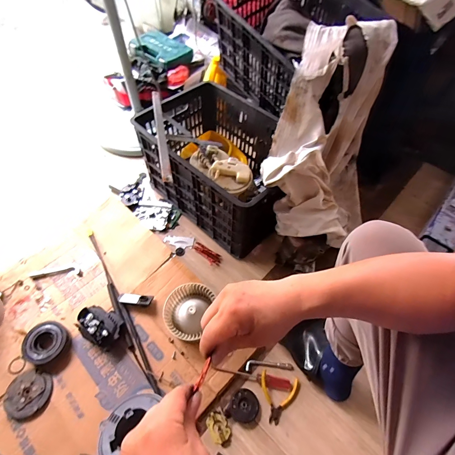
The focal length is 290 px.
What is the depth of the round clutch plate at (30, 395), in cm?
67.9
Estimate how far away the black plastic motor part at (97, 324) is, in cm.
74.3
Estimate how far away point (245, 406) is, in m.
0.673
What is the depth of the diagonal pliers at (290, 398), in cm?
69.8
